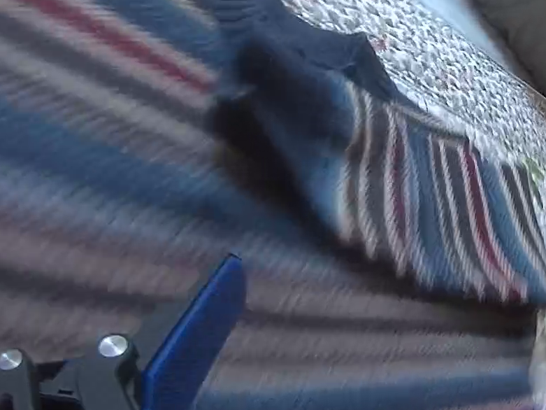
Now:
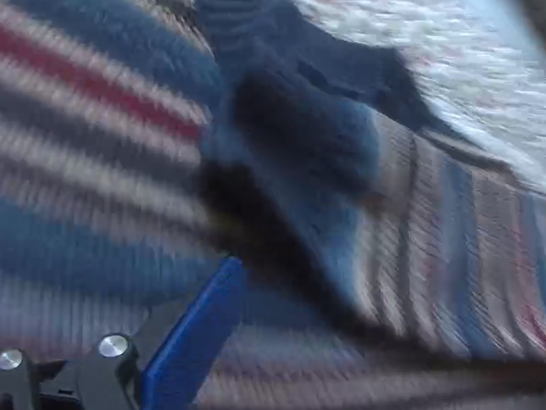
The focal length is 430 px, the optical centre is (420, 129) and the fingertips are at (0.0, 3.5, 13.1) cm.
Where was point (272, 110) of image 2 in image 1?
[267, 74]
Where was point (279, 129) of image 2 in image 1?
[273, 89]
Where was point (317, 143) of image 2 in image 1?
[303, 102]
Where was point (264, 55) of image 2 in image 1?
[259, 33]
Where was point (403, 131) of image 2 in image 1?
[374, 101]
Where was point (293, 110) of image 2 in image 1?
[284, 76]
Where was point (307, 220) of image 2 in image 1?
[298, 160]
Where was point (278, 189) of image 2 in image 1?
[274, 134]
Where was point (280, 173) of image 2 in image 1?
[276, 121]
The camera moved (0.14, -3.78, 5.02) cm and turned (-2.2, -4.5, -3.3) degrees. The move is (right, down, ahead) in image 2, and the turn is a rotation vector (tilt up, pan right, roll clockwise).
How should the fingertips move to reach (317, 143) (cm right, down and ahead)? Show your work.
In image 1: (303, 102)
Lens distortion: small
Corrected for the turn = (303, 102) rotated by (2.2, 4.5, 3.3) degrees = (340, 80)
Disparity in y = 80 - 143 = -63 px
Pixels from centre = 80 - 129 = -49 px
Depth = (focal length · move down - pixels from centre · move ahead) / disparity = (430 · (-3.78) - (-49) · 5.02) / (-63) = (-1625.4 - (-245.98)) / (-63) = -1379.42 / (-63) = 21.9 cm
Right of the camera = (x - centre x) · depth / focal length = (317 - 420) · 21.9 / 430 = -5.2 cm
Down from the camera = (y - centre y) · depth / focal length = (143 - 129) · 21.9 / 430 = 0.7 cm
From the fingertips = (right, down, depth) - fingertips = (-5.2, 0.7, 21.9) - (0.0, 3.5, 13.1) = (-5.2, -2.8, 8.8) cm
Is that point where the fingertips would close? no
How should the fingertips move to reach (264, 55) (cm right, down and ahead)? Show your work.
In image 1: (259, 33)
Lens distortion: too large to triangulate
Depth by eye ≈ 21.5 cm
Right of the camera ≈ -8.2 cm
Down from the camera ≈ -3.9 cm
From the fingertips = (right, down, depth) - fingertips = (-8.2, -3.9, 21.5) - (0.0, 3.5, 13.1) = (-8.2, -7.4, 8.4) cm
Is that point where the fingertips would close? no
